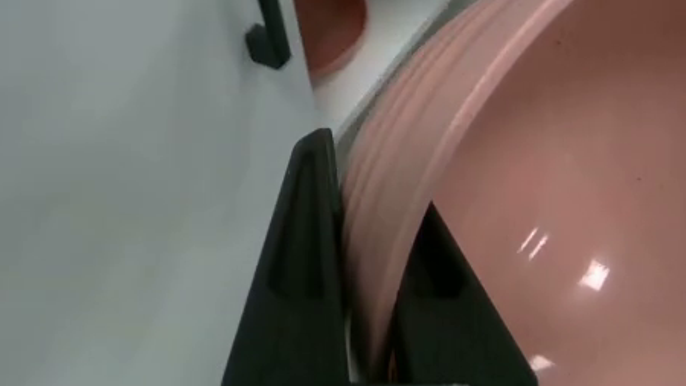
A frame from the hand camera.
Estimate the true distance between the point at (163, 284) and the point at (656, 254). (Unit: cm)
25.4 cm
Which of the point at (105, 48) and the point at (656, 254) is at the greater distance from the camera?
the point at (105, 48)
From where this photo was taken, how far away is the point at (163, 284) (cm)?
30.5 cm
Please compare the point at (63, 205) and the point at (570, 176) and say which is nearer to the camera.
the point at (570, 176)
